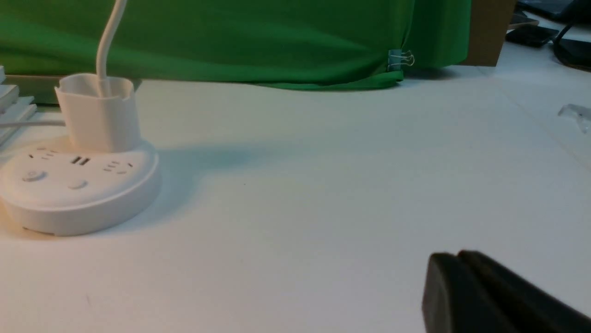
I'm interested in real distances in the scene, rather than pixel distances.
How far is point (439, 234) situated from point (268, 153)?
20.2 cm

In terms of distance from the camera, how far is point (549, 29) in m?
0.905

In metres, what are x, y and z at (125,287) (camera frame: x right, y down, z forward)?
(-0.128, 0.081, 0.301)

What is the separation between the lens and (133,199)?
35.7 cm

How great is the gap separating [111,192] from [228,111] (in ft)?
0.779

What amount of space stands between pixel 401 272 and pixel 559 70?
25.03 inches

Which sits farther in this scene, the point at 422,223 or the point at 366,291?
the point at 422,223

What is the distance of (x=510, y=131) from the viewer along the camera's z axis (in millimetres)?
544

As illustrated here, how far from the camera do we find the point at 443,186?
16.87 inches

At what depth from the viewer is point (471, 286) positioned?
3.60 inches

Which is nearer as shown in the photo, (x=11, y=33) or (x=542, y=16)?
(x=11, y=33)

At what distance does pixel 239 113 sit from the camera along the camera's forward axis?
550 mm

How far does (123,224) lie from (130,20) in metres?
0.358

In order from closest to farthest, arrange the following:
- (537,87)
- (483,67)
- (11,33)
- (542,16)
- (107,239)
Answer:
(107,239) < (11,33) < (537,87) < (483,67) < (542,16)

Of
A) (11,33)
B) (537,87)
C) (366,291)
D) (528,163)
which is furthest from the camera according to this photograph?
(537,87)

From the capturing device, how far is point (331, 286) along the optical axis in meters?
0.310

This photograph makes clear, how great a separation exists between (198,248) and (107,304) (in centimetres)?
7.6

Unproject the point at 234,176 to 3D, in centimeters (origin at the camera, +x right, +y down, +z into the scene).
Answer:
(-7.1, 0.2, 42.6)

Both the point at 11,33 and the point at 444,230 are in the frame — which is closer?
the point at 444,230

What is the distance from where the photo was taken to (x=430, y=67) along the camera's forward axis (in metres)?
0.736

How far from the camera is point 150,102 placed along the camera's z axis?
1.849 ft

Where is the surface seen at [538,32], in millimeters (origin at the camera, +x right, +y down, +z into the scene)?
(499, -302, 897)

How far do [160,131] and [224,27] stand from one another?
0.629ft
